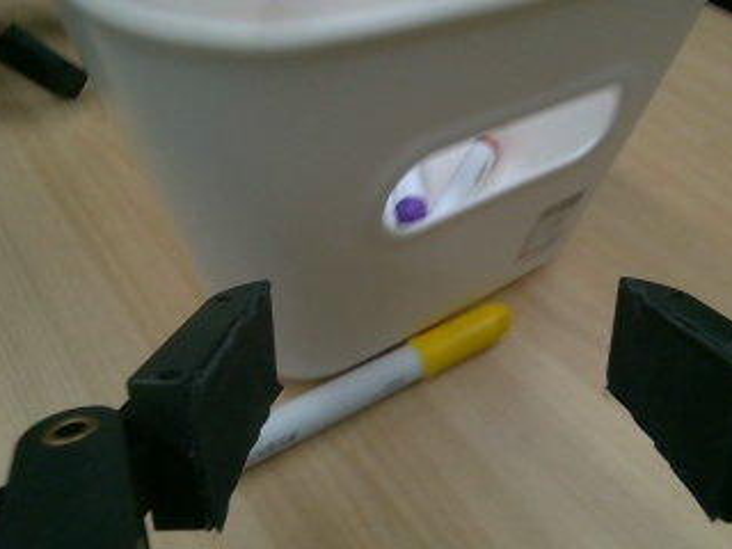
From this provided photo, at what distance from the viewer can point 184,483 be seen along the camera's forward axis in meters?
0.066

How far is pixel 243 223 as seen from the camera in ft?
0.370

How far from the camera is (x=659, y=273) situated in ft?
0.784

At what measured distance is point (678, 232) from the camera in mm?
255

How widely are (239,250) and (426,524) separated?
11.9cm

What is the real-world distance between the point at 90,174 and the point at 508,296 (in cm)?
22.2

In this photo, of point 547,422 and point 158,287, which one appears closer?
point 547,422

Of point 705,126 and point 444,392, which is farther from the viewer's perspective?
point 705,126

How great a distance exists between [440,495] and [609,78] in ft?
0.484

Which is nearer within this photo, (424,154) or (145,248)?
(424,154)

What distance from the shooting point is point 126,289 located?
0.228 m

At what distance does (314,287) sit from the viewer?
139 millimetres

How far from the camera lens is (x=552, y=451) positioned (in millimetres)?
188

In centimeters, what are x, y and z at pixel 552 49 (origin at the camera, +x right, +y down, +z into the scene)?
(4.2, -5.0, 10.8)

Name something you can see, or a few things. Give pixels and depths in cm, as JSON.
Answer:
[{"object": "bin wall", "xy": [296, 207], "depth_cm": 11.0}]

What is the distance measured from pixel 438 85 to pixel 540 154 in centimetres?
17.4

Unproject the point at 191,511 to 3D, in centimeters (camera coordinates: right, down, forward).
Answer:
(-2.3, 3.1, 6.7)

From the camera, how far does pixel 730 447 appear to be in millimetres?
63
